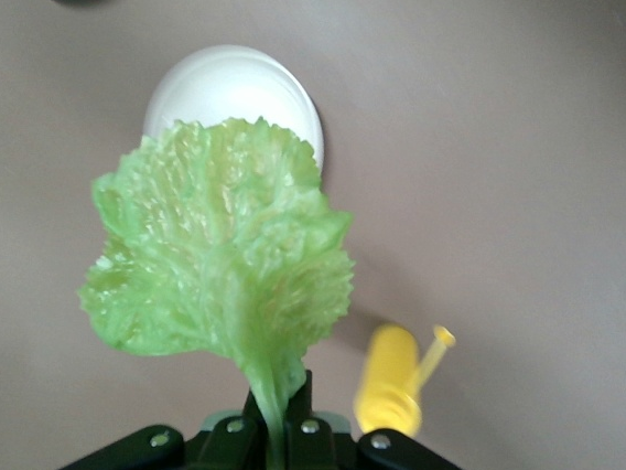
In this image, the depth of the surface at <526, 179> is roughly 40 cm.
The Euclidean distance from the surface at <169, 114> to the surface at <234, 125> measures 36 cm.
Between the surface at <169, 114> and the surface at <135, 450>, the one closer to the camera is the surface at <135, 450>.
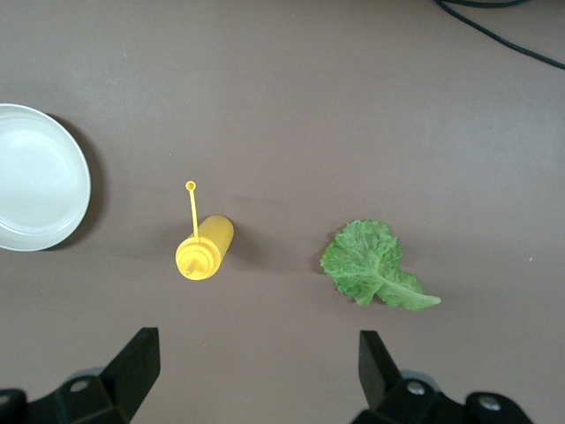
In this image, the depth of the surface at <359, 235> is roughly 49 cm.
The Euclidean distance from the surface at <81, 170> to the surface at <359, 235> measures 40 cm.
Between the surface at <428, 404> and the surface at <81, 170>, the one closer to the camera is the surface at <428, 404>.
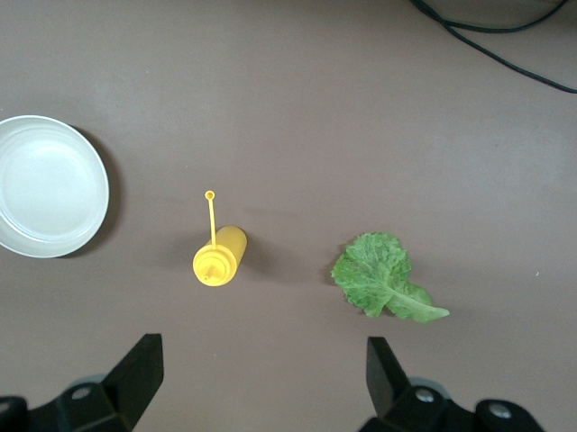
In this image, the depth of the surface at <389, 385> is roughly 11 cm.
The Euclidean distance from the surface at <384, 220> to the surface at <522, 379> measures 34 cm.
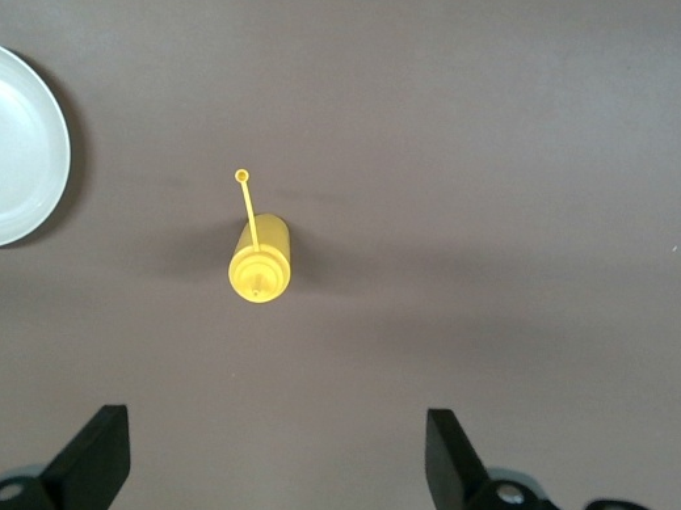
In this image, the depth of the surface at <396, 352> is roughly 57 cm.
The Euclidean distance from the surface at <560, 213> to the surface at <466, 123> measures 14 cm.
